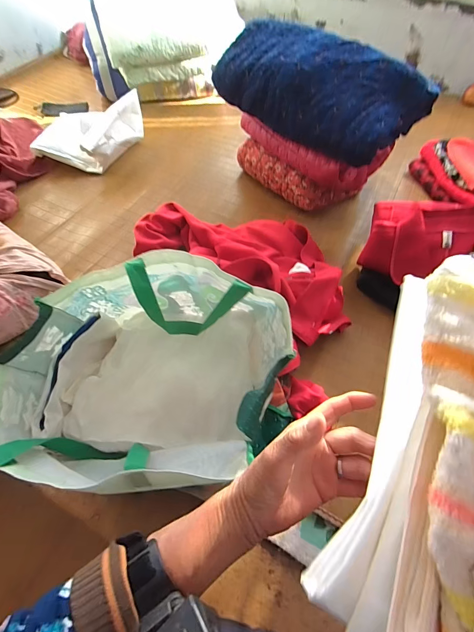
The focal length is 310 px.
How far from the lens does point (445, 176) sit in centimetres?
94.2

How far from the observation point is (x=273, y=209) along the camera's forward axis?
38.02 inches

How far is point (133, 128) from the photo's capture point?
3.579ft

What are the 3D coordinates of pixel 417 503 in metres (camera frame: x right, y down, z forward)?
(0.111, 0.115, 0.193)

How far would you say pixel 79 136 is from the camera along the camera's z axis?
1049 millimetres

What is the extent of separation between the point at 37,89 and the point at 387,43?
1.469m

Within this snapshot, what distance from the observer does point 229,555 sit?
251mm

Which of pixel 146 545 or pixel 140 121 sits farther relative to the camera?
pixel 140 121

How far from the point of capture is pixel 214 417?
1.611ft

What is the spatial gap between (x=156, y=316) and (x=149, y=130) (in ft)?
3.370

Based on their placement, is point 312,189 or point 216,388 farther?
point 312,189

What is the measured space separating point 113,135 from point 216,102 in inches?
20.51

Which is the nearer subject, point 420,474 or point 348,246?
point 420,474

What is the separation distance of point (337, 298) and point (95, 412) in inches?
21.19

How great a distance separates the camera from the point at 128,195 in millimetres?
1009

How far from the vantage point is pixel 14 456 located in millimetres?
377

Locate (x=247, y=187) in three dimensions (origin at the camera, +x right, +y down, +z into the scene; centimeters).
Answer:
(3.4, -41.7, 102.4)

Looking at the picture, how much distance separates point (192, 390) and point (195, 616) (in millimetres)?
304

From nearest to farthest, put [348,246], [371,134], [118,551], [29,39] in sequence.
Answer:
[118,551] < [371,134] < [348,246] < [29,39]

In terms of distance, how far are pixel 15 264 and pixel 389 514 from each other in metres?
0.827

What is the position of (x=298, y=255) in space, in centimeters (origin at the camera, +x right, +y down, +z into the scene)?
(15.8, -15.5, 80.2)

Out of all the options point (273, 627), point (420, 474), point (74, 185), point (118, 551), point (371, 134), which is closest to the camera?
point (420, 474)

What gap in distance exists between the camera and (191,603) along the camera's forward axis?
0.220 m
